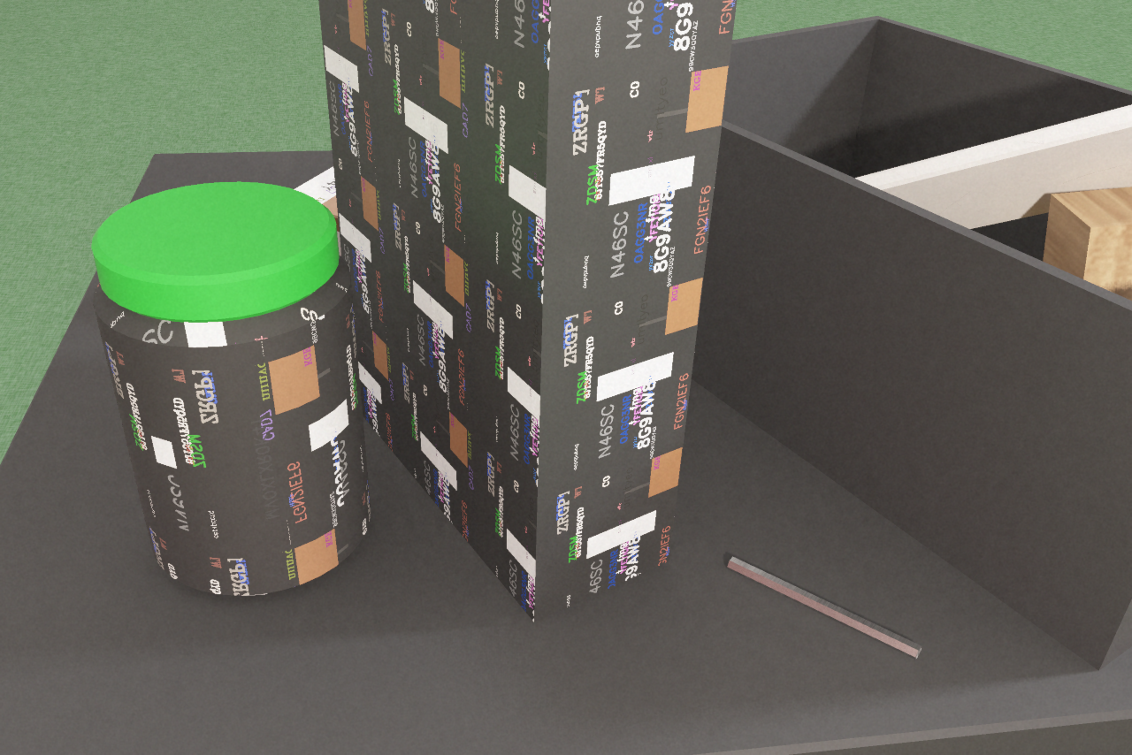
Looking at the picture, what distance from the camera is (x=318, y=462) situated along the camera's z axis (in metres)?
0.334

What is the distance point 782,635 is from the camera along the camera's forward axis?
0.349 metres

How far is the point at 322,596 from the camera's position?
1.170ft

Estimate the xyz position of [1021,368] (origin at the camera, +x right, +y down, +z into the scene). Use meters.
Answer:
(0.145, -0.003, 0.333)

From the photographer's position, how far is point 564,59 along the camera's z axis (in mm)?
250

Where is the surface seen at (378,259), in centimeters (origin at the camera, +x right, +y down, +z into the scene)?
(-6.8, -4.3, 37.8)

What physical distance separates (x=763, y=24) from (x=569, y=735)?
3629mm

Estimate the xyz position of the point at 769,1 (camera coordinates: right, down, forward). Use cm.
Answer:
(76.4, -141.0, 390.7)

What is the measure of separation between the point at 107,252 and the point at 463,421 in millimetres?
122

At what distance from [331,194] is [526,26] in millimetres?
251

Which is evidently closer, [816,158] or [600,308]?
[600,308]

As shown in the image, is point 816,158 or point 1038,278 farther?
point 816,158

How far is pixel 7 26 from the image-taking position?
3.251 metres

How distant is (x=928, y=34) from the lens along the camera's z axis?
54.9 cm

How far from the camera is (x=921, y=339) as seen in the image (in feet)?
1.191

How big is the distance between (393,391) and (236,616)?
0.103 metres

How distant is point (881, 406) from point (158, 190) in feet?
1.513

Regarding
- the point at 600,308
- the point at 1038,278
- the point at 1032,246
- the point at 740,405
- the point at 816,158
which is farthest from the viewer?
the point at 816,158

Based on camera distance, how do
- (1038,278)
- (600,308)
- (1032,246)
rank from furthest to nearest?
(1032,246) → (1038,278) → (600,308)

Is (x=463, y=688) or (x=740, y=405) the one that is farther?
(x=740, y=405)

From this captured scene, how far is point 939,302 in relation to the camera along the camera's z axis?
35.2 centimetres

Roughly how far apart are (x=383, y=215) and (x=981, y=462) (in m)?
0.223

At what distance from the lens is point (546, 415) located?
30.5 cm
